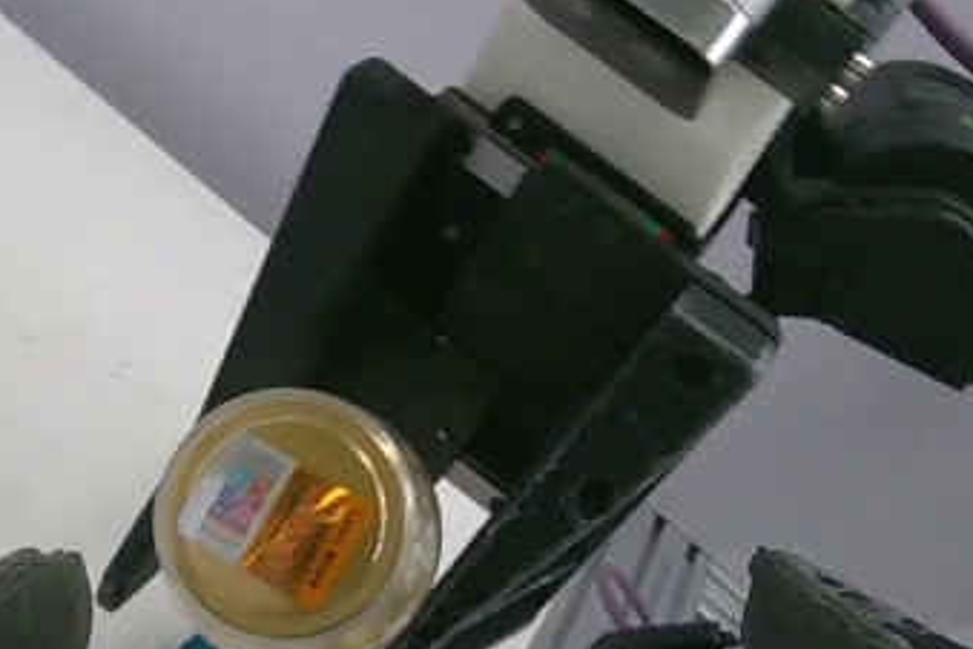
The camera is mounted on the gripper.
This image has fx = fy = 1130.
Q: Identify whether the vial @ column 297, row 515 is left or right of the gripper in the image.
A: Left
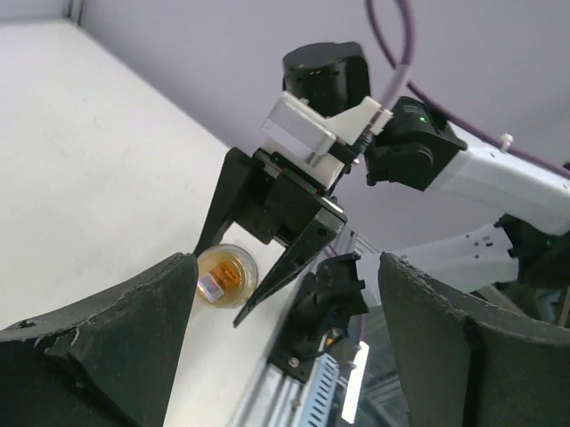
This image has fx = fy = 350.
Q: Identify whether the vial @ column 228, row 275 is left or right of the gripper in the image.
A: Left
